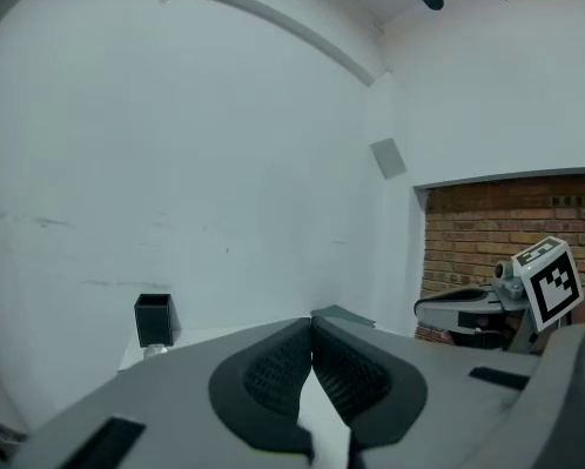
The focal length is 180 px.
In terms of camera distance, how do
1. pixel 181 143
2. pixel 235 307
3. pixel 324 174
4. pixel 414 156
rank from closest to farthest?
pixel 181 143 → pixel 235 307 → pixel 324 174 → pixel 414 156

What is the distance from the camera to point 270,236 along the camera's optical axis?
2.107 feet

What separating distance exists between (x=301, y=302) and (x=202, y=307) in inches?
14.95

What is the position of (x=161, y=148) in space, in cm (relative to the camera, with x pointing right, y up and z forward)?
(-40.4, 25.7, 45.3)

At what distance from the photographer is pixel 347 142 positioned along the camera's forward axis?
2.744 ft

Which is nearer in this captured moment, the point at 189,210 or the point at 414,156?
the point at 189,210

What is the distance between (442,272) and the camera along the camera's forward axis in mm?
849

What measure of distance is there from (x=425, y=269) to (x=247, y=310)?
1.07 meters

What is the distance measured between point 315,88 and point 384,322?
4.451 feet

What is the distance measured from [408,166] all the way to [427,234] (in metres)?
0.45

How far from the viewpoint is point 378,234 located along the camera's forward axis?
0.97 metres

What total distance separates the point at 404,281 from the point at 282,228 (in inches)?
29.43

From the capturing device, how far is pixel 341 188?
814mm

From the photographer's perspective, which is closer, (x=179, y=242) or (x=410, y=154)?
(x=179, y=242)

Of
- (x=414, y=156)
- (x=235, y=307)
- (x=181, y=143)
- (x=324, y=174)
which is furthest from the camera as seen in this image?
(x=414, y=156)

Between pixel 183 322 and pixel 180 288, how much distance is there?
4.48 inches

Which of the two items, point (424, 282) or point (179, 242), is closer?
point (179, 242)

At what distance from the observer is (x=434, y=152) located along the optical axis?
2.589ft

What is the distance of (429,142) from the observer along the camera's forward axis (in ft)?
2.66

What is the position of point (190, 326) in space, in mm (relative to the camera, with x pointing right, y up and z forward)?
(-334, -294, 507)

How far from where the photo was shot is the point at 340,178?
81.0cm

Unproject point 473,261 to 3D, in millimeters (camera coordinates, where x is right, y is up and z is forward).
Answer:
(1002, -156, 693)

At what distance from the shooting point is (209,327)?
537 millimetres
